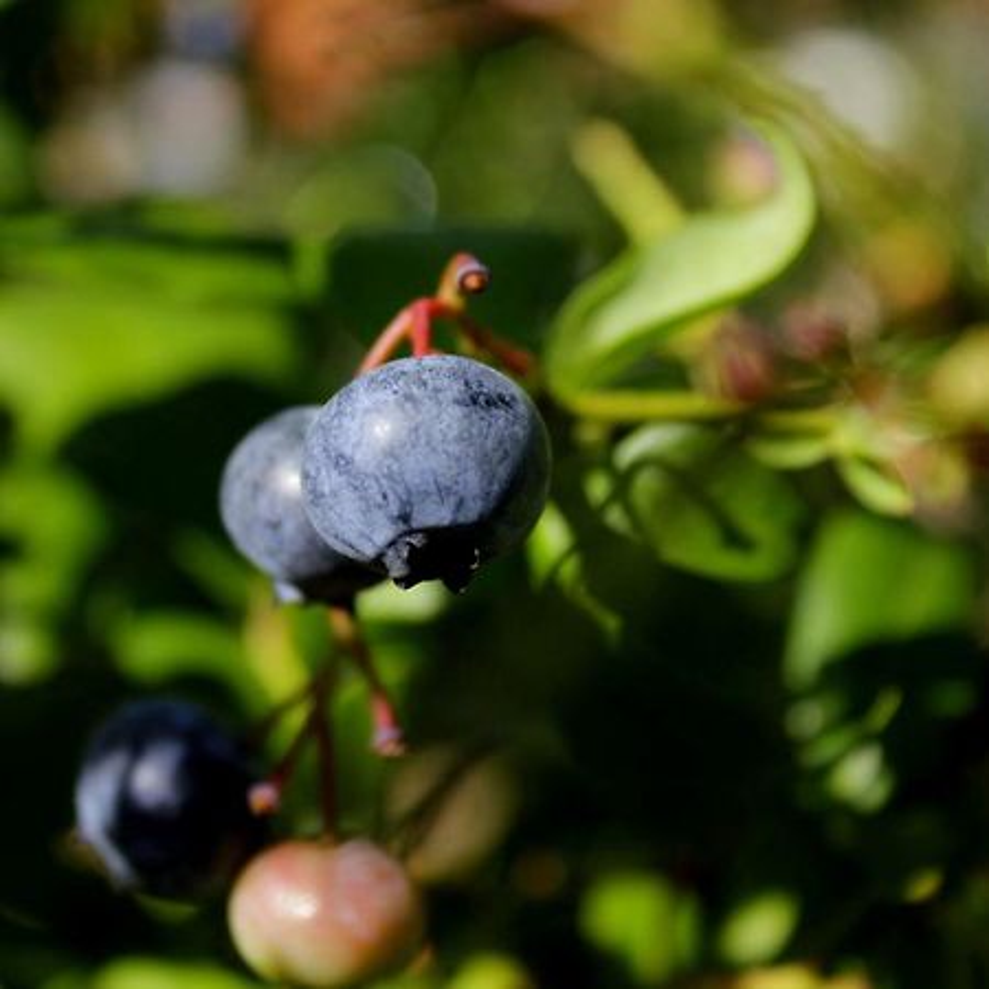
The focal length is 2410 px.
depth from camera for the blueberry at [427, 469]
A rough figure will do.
12 cm
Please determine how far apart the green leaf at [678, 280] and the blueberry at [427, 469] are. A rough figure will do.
3 cm
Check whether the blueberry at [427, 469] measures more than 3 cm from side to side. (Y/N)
N
